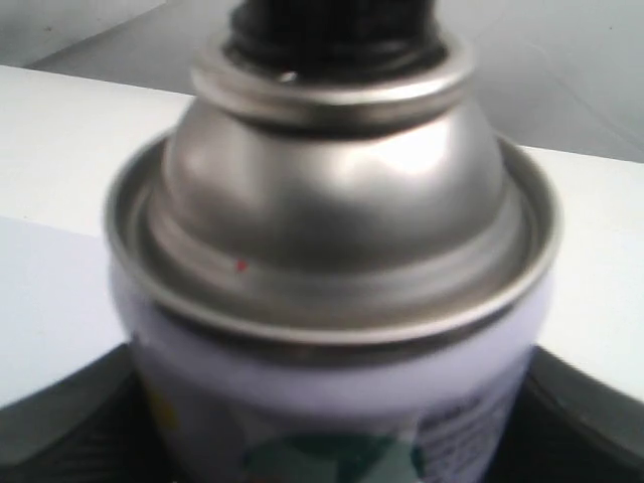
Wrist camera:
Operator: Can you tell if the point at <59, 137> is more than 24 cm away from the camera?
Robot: Yes.
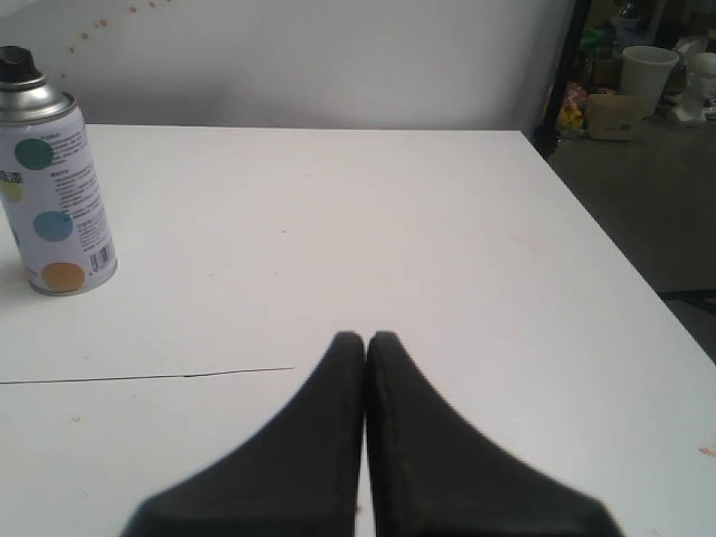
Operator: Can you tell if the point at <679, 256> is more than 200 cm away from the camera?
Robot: No.
